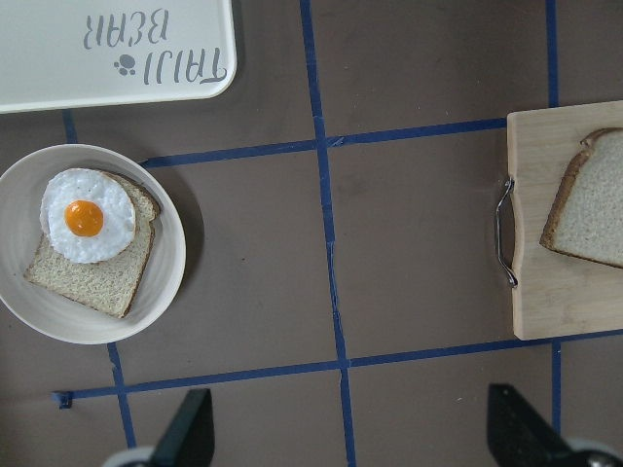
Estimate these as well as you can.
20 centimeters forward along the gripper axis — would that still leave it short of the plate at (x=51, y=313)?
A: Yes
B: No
A
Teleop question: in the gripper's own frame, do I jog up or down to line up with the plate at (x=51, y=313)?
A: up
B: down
B
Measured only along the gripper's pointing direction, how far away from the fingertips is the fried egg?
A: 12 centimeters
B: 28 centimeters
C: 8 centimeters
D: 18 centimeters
B
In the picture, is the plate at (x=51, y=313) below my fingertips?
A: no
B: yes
A
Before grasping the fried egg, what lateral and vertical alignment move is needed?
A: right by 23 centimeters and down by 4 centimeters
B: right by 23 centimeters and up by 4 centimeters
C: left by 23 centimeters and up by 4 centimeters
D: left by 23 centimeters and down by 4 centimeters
C
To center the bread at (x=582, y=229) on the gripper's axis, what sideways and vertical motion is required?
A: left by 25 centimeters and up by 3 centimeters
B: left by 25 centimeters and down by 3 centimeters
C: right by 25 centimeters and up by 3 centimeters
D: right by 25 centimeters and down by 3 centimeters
C
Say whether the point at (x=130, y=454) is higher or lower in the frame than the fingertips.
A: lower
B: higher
A
